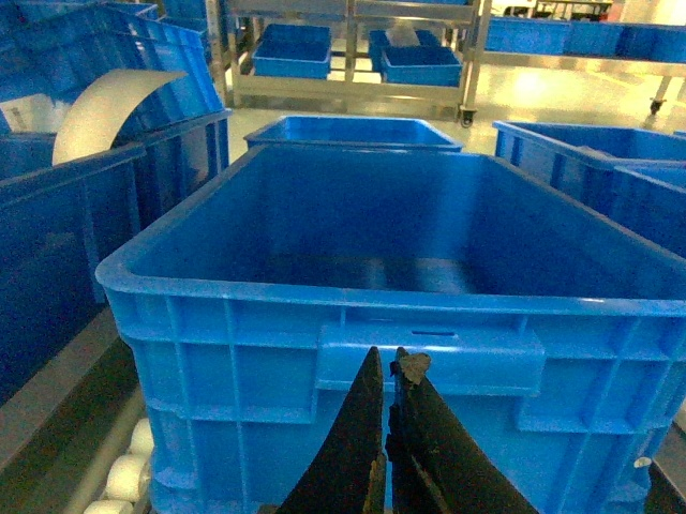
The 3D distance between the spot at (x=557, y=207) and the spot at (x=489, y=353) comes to 23.7cm.
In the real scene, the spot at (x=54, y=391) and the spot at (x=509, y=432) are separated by 32.2cm, point to point.
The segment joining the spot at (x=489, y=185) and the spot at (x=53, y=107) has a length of 58.8cm.
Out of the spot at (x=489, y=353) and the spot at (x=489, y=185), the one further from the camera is the spot at (x=489, y=185).
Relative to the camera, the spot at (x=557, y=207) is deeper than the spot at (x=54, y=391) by 5.2cm.
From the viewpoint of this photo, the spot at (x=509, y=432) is 23.0cm away.
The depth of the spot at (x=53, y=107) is 57.7cm.
